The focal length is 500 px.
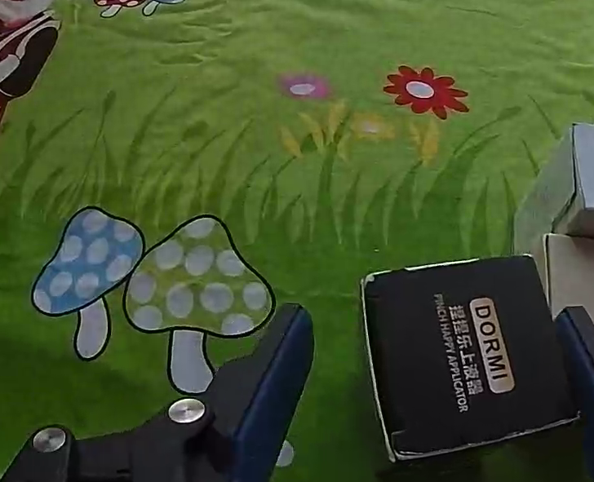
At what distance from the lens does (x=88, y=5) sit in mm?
279

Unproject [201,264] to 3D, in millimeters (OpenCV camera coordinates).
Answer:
(-37, 10, 194)

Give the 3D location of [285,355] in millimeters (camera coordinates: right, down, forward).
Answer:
(-3, 23, 101)

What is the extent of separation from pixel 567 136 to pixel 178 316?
150 millimetres

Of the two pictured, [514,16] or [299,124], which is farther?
[514,16]

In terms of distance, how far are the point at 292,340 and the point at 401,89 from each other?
6.51 inches

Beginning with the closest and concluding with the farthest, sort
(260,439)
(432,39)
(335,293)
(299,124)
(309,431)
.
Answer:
1. (260,439)
2. (309,431)
3. (335,293)
4. (299,124)
5. (432,39)

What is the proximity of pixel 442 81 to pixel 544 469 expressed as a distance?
0.605ft

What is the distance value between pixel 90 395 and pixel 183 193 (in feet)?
0.298

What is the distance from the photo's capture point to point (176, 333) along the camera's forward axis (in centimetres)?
18.2

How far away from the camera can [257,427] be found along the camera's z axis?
84mm

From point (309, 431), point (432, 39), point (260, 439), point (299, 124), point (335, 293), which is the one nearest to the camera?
point (260, 439)

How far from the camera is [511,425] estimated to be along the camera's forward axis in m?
0.084

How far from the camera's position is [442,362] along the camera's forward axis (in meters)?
0.091

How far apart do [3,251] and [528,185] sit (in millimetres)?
239

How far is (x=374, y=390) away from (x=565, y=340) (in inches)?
1.58

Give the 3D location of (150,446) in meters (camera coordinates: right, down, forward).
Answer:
(-0.026, 0.033, 0.076)

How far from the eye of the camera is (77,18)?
0.899 ft

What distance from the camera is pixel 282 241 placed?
0.649 feet

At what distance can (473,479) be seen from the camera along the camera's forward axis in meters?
0.153

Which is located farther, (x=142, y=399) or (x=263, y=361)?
(x=142, y=399)

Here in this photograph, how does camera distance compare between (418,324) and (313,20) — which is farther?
(313,20)

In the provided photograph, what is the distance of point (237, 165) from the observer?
0.215 m
